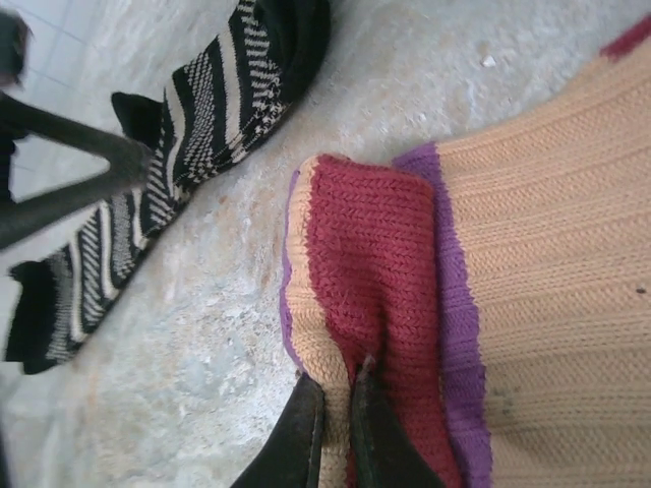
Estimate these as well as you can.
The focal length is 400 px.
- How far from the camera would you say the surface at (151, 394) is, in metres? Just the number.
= 0.186
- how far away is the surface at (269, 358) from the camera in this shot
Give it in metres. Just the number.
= 0.138
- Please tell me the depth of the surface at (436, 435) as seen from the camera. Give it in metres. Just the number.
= 0.082
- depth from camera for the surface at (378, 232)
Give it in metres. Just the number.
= 0.089
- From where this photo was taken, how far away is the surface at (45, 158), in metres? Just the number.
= 0.517
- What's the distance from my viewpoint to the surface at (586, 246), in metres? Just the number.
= 0.074
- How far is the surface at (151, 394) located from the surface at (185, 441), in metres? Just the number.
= 0.039
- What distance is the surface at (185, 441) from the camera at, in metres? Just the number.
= 0.159
